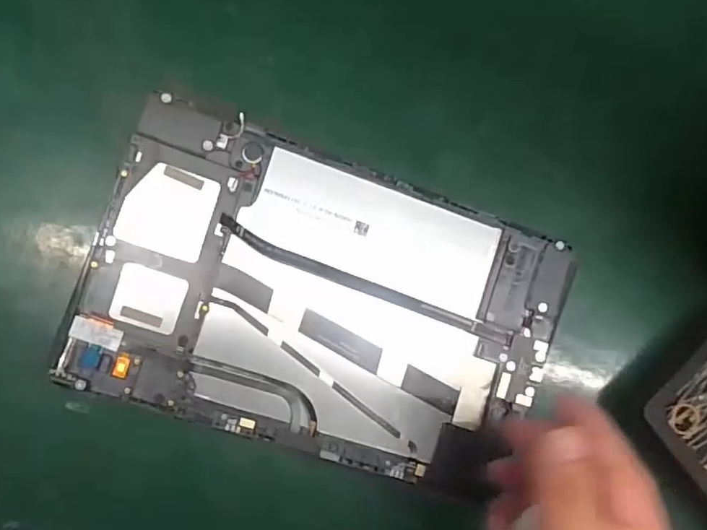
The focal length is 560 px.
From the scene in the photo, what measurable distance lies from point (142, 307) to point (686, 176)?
13.55 inches

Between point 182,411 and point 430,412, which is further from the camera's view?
point 430,412

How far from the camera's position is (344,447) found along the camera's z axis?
11.21 inches

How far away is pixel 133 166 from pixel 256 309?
0.092 metres

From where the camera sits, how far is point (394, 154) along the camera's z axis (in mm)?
530

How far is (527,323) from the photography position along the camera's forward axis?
312 millimetres

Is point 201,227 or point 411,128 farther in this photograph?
point 411,128

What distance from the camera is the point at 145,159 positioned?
27.2 cm

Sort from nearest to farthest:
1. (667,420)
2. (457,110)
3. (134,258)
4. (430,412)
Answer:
(134,258) → (430,412) → (667,420) → (457,110)

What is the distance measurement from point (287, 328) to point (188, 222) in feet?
0.236

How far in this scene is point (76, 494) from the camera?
0.279m

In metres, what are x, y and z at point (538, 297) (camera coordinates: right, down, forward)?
(0.100, 0.018, 0.312)

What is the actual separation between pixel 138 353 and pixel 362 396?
0.116m

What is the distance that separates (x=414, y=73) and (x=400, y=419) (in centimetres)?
34.0

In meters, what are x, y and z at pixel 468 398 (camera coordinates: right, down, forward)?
(0.061, 0.073, 0.303)

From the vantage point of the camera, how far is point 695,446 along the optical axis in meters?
0.346

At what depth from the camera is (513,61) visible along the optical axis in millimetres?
479

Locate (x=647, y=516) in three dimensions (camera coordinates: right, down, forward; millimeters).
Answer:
(117, 101, 225)

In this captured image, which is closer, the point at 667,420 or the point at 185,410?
the point at 185,410

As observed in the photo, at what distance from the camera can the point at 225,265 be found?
0.276 m

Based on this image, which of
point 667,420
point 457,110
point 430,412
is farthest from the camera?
point 457,110

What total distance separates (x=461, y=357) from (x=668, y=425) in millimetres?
138

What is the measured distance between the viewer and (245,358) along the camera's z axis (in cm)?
27.7
